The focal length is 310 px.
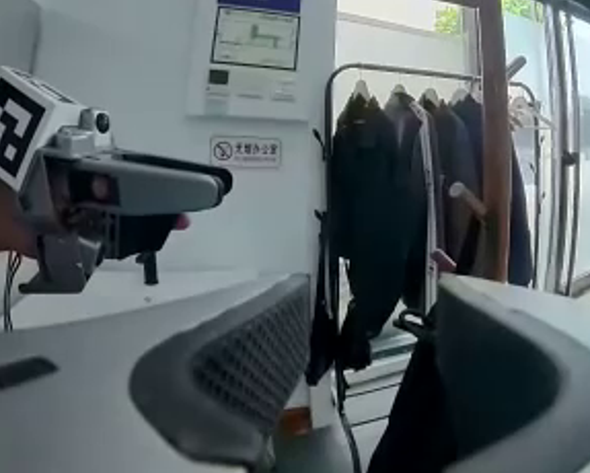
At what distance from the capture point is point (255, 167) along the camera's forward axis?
1073 mm

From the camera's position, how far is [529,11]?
4.392ft

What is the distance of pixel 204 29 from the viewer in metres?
0.909

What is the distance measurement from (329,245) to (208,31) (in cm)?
85.1

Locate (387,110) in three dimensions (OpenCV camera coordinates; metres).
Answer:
(0.322, -0.442, 1.005)

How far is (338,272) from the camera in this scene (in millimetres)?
1161

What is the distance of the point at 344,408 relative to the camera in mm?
1343

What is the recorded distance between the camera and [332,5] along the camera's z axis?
36.19 inches

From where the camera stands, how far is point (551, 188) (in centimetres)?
168.0

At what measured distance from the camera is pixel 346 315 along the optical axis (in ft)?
3.926

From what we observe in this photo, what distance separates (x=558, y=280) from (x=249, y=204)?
228.6 centimetres

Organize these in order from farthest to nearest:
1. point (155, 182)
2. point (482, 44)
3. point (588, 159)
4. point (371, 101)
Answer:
point (588, 159) > point (371, 101) > point (482, 44) > point (155, 182)

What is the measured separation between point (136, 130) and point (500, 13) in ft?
3.576

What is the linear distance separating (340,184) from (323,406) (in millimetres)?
957

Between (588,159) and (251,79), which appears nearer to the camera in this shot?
(251,79)

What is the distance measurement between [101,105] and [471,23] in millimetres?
1877

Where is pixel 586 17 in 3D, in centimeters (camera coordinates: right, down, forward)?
(239.5, -165.6, 137.9)

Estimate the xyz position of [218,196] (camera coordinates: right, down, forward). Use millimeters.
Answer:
(-57, -28, 235)

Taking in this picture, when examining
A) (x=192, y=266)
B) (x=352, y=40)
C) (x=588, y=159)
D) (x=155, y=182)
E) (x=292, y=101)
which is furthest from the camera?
(x=588, y=159)

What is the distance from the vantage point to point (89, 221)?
0.251 meters

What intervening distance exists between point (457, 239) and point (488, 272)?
0.648 m

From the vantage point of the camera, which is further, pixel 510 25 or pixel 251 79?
pixel 510 25

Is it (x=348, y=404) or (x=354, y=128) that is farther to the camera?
(x=348, y=404)
